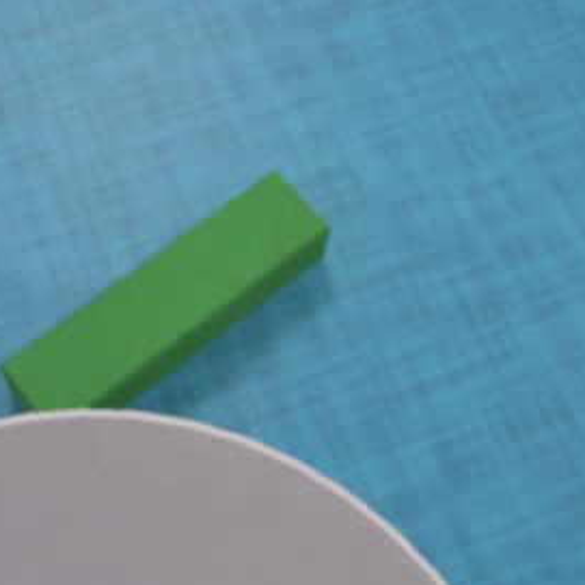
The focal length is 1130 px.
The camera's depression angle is 67°.
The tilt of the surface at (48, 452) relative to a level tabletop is 71°.
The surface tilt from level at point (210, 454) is 77°.
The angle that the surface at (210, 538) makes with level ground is 48°.
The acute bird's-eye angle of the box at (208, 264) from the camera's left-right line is 41°.
